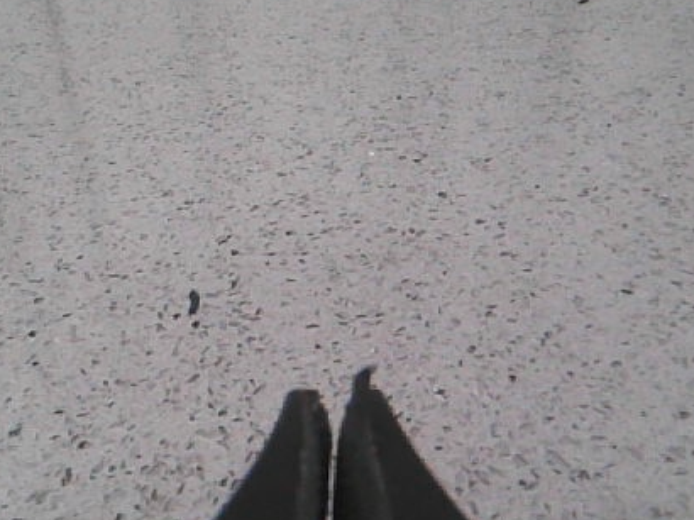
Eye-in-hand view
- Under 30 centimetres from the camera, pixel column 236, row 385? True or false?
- true
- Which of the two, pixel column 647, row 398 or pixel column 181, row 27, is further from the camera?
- pixel column 181, row 27
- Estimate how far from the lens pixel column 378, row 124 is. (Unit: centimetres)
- approx. 29.5 centimetres
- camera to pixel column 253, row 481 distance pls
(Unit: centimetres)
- approx. 8.8 centimetres
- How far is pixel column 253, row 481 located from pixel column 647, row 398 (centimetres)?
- approx. 12.5 centimetres
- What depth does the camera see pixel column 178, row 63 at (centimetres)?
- approx. 35.0 centimetres
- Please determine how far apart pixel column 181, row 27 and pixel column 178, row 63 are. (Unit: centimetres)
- approx. 4.3 centimetres
